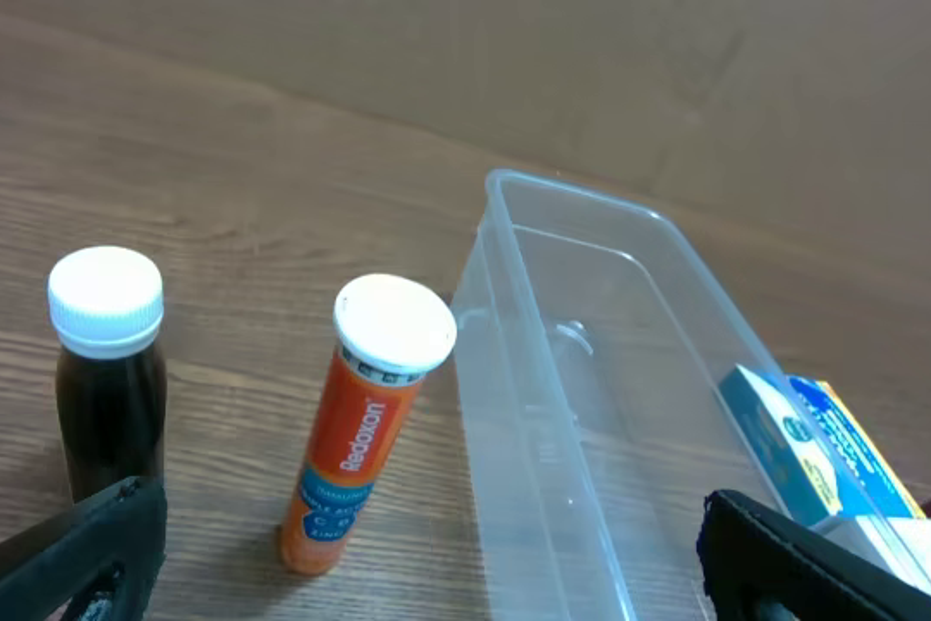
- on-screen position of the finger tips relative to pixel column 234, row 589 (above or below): above
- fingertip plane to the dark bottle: 7.5cm
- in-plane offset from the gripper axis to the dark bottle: left by 9.2cm, up by 1.1cm
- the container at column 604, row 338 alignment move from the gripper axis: right by 12.5cm, down by 12.3cm
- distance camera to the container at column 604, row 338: 40.5cm
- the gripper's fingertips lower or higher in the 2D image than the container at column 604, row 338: lower
